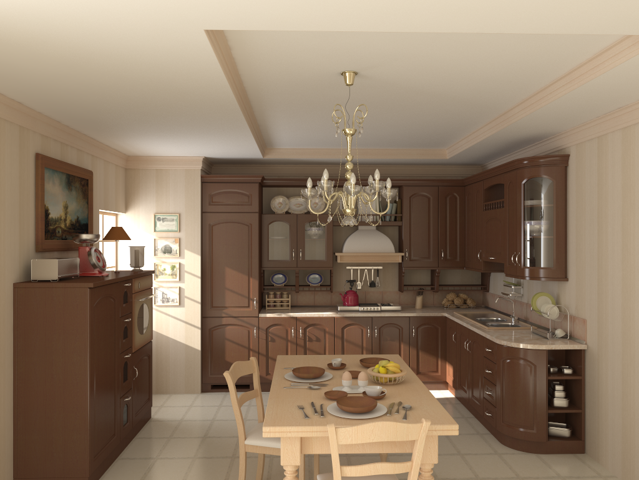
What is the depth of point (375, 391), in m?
2.945
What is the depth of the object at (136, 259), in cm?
493.9
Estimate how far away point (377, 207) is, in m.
6.405
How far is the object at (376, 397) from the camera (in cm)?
297.3
